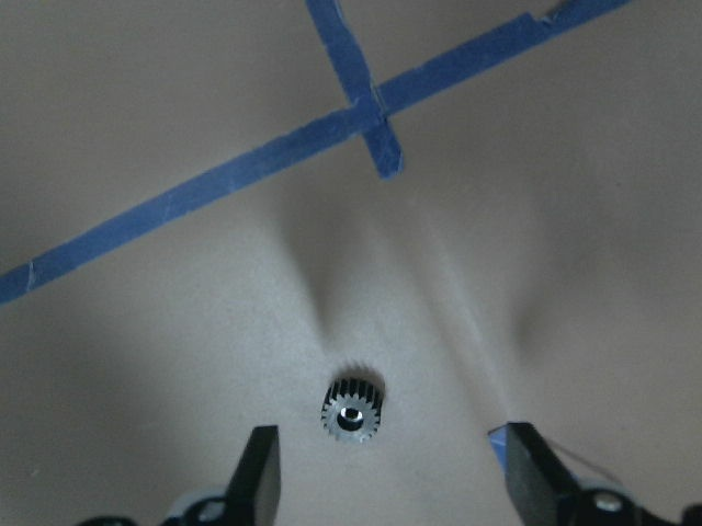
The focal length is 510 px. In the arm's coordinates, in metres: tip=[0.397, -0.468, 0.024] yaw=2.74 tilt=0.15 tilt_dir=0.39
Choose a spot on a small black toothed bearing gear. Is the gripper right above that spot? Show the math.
Small black toothed bearing gear: at (352, 400)
Spot straight below the gripper: (393, 398)
Offset right in the picture ≈ -0.015 m
Offset up in the picture ≈ 0.004 m
Picture right, in the arm's axes = (cos(yaw), sin(yaw)) = (cos(2.74), sin(2.74)) = (-0.920, 0.391)
Picture up, in the arm's axes = (-sin(yaw), cos(yaw)) = (-0.391, -0.920)
Move = offset right * picture right + offset up * picture up = -0.015 * (-0.920, 0.391) + 0.004 * (-0.391, -0.920) = (0.012, -0.010) m
Target = tip + move = (0.397, -0.468) + (0.012, -0.010) = (0.409, -0.478) m
Length of the move = sqrt(0.012^2 + (-0.010)^2) = 0.016 m
Lined up (within 0.02 m)? 0.016 < 0.02, so yes
